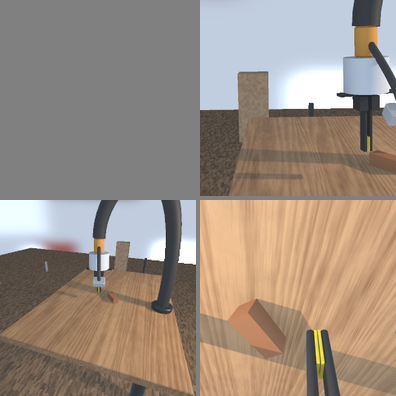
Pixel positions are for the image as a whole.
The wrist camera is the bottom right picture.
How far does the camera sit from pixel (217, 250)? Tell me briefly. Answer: Along the camera's viewing axis, pixel (217, 250) is 13.6 centimeters out.
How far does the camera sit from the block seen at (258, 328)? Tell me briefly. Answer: Along the camera's viewing axis, the block seen at (258, 328) is 15.0 centimeters out.
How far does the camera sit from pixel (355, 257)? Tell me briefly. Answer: Along the camera's viewing axis, pixel (355, 257) is 12.8 centimeters out.
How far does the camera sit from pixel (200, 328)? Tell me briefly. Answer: Along the camera's viewing axis, pixel (200, 328) is 19.5 centimeters out.
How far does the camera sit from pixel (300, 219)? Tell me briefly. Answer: Along the camera's viewing axis, pixel (300, 219) is 11.6 centimeters out.
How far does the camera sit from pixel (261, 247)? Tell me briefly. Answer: Along the camera's viewing axis, pixel (261, 247) is 13.1 centimeters out.
